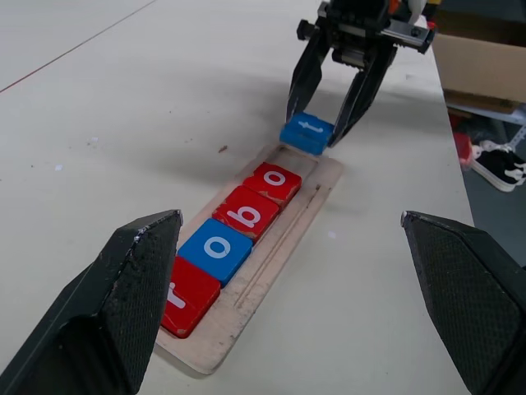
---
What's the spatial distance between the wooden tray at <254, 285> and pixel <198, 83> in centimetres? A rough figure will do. 22
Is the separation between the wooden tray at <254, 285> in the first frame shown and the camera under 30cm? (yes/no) yes
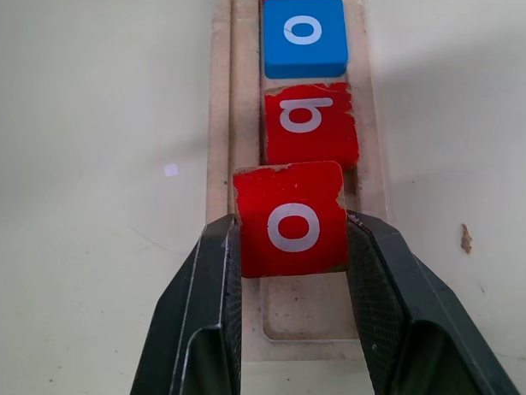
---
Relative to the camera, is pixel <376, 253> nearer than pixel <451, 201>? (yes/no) yes
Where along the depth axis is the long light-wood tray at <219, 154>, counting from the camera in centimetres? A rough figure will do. 12
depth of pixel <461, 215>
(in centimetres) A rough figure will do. 12
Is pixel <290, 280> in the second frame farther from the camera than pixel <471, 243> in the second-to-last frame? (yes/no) yes
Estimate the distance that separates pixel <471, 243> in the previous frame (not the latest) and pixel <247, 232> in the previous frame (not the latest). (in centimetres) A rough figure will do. 13
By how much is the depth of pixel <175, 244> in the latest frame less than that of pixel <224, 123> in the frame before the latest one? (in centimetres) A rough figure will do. 15
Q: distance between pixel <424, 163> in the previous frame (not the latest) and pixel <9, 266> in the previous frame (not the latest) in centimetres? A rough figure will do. 28
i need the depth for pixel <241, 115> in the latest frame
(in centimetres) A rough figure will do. 13
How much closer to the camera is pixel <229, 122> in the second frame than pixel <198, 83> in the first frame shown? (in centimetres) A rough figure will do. 18
